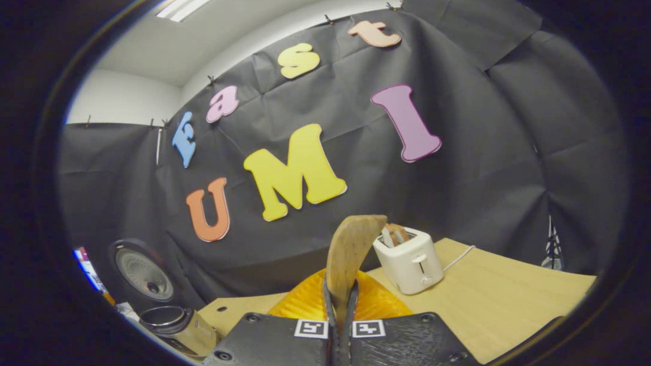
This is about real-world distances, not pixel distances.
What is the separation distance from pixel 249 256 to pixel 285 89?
2.621 ft

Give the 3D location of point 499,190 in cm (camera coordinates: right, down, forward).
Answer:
(62.2, 1.5, 50.1)

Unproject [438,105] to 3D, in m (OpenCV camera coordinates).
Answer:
(0.391, -0.321, 0.565)

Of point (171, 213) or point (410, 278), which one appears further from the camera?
point (171, 213)

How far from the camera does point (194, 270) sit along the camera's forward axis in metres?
0.803

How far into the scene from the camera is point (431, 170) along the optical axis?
23.06 inches

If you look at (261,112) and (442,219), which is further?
(261,112)

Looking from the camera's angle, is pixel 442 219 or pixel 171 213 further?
pixel 171 213

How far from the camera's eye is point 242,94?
30.92 inches

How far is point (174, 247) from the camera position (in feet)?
2.681

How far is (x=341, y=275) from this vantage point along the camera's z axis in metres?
0.100

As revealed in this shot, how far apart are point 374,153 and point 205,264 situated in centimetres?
97.8

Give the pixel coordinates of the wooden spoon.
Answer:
[349,256]

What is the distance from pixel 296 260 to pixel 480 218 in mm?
703

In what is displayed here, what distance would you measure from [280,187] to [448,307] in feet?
2.208

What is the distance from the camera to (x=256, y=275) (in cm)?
71.9

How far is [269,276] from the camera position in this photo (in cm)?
70.6

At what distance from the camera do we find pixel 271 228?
0.710 m

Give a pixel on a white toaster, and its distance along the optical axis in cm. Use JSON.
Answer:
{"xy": [409, 261], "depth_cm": 38.9}
